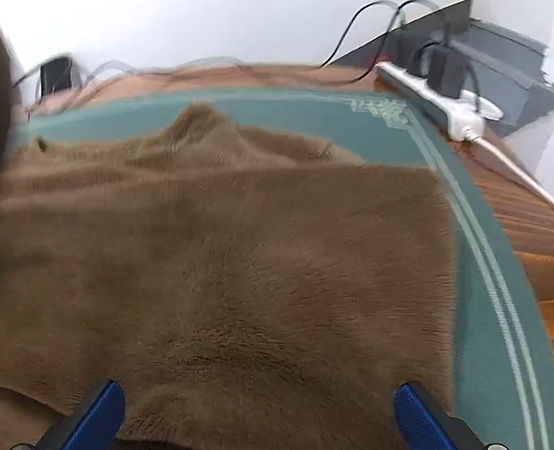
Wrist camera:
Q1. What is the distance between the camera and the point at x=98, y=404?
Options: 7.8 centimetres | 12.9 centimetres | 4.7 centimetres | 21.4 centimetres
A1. 7.8 centimetres

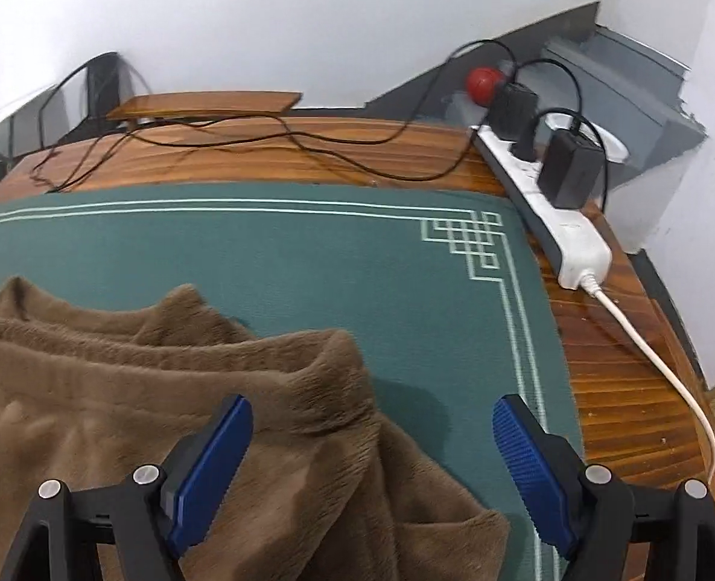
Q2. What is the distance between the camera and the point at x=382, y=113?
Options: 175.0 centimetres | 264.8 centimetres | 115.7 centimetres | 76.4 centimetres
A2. 175.0 centimetres

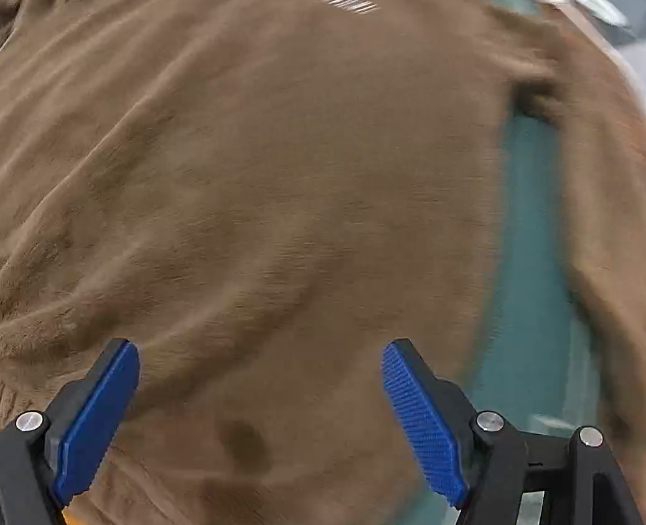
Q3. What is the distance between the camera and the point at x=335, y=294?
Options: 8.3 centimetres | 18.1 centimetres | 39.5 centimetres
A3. 18.1 centimetres

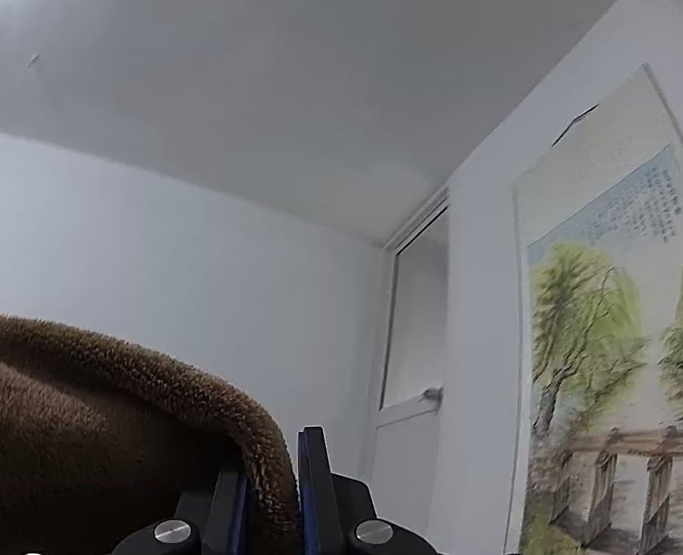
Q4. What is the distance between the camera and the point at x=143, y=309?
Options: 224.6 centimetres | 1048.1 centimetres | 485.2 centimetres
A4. 224.6 centimetres

